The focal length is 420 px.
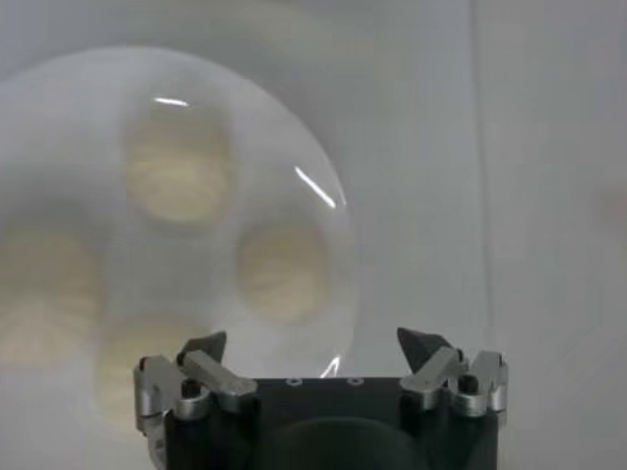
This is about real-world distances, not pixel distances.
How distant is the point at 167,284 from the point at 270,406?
189mm

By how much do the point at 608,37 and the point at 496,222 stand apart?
0.697 ft

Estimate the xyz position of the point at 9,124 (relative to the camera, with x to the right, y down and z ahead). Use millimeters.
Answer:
(-191, -69, 255)

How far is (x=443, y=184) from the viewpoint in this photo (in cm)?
49.9

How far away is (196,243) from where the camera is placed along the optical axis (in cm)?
32.4

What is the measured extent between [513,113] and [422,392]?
0.447m

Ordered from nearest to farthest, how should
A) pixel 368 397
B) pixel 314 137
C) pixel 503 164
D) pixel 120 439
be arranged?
1. pixel 368 397
2. pixel 120 439
3. pixel 314 137
4. pixel 503 164

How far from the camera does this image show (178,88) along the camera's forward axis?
30.9cm

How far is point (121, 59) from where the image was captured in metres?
0.287

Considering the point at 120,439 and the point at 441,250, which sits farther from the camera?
the point at 441,250

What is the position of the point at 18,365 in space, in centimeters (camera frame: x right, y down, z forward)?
(-18.6, 8.2, 25.3)

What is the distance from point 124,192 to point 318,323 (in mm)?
191

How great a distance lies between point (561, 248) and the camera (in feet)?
1.508

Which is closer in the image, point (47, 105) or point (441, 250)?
point (47, 105)

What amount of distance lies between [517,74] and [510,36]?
0.049m

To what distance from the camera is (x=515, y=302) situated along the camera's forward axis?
1.628 feet

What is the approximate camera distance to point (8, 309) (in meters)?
0.253

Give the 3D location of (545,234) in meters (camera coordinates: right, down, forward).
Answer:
(0.255, -0.001, 0.471)

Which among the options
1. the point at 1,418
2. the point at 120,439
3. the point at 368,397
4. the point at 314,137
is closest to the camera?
the point at 368,397

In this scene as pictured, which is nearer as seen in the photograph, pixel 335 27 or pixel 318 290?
pixel 318 290

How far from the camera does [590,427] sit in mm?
436

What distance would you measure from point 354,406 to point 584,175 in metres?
0.414

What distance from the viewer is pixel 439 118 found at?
0.504 metres
